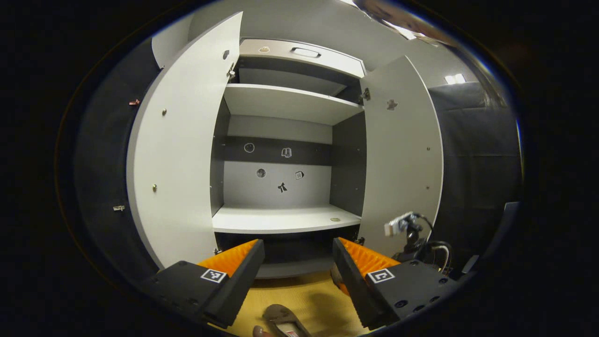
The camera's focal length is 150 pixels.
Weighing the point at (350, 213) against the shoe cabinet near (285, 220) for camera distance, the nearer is the shoe cabinet near (285, 220).
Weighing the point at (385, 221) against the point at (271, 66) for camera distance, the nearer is the point at (385, 221).
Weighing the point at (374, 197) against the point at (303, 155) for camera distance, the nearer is the point at (374, 197).
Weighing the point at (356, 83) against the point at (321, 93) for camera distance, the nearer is the point at (356, 83).
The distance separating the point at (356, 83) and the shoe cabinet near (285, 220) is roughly 69.7 cm.
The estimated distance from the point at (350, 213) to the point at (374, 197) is 16.4 cm.
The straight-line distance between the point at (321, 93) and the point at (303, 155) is 39.9 cm.
